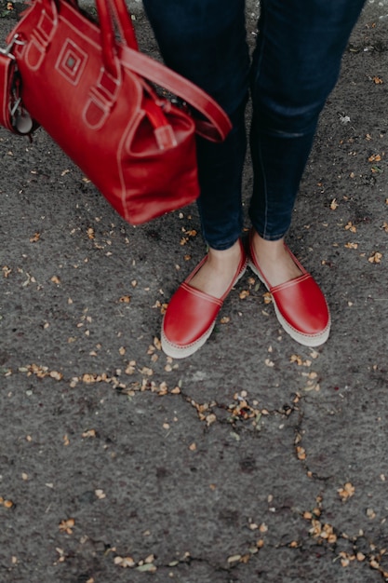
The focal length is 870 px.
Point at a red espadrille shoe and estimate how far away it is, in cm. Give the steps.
Location: (193, 315)
Edge pixels: (167, 354), (242, 244)
Apparent span = √((242 - 167)² + (354 - 244)²) = 133 px
Actual span ≈ 22.6 cm
Distance from the camera = focal length × actual span / apparent span = 870 × 22.6 / 133 = 147.8 cm
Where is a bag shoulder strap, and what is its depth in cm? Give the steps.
Location: (181, 90)
Edge pixels: (119, 45), (228, 131)
Apparent span = √((228 - 119)² + (131 - 45)²) = 139 px
Actual span ≈ 16.5 cm
Distance from the camera = focal length × actual span / apparent span = 870 × 16.5 / 139 = 103.3 cm
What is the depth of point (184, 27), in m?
1.061
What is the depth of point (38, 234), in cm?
163.5
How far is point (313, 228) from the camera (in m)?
1.628
